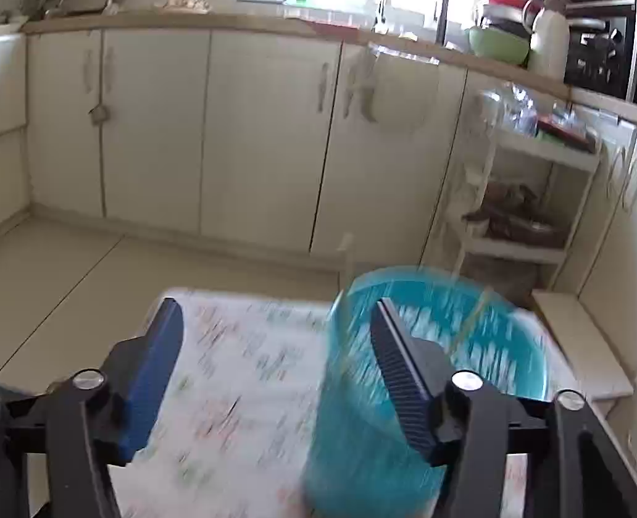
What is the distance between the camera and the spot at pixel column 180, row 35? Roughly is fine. 891 millimetres
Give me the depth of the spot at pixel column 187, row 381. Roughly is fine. 317 millimetres
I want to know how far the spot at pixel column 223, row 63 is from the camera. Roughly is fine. 936 millimetres
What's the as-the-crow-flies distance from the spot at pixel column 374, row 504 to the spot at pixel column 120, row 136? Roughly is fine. 1203 millimetres
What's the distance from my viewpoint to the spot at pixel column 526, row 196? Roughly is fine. 941 millimetres
